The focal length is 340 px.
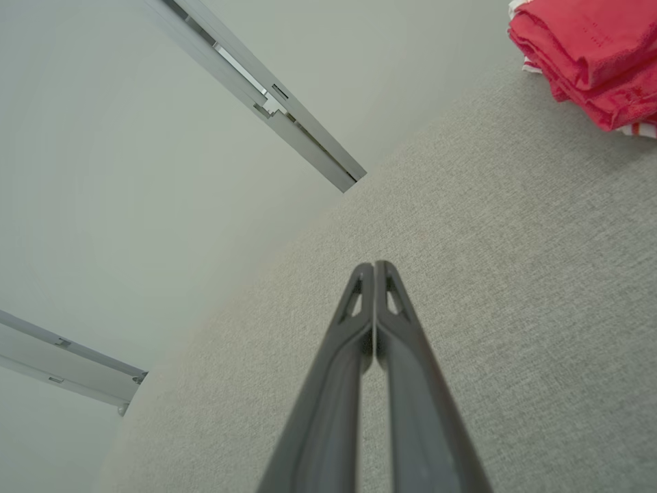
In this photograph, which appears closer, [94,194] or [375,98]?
[375,98]

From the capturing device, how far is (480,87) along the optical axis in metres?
0.35

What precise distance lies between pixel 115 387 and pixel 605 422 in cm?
138.9

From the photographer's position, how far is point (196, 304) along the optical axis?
3.297ft

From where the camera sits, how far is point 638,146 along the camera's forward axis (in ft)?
0.54

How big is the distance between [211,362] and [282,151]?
0.46 metres

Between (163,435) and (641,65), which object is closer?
(641,65)

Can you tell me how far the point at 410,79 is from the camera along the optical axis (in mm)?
628

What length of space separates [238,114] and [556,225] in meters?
0.64

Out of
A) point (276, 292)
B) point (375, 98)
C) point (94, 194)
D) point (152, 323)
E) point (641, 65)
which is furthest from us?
point (152, 323)

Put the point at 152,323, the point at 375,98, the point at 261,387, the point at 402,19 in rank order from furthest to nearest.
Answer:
the point at 152,323 > the point at 375,98 > the point at 402,19 > the point at 261,387

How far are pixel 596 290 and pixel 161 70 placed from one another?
0.74 m

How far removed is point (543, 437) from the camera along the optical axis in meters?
0.13

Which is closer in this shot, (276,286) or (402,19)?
(276,286)

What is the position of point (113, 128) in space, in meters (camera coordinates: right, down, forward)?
(-0.425, -0.235, 0.703)

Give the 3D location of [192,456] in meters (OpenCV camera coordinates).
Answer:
(-0.127, 0.198, 0.327)

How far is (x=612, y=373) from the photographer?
0.410ft

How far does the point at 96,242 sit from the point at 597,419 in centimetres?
101.5

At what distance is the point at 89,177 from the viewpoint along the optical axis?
2.527 ft

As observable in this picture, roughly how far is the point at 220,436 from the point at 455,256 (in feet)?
0.85

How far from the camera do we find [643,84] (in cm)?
14.1

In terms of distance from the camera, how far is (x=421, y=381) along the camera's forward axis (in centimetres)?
6.3

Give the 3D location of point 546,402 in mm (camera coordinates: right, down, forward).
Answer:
(95, 68, 137)
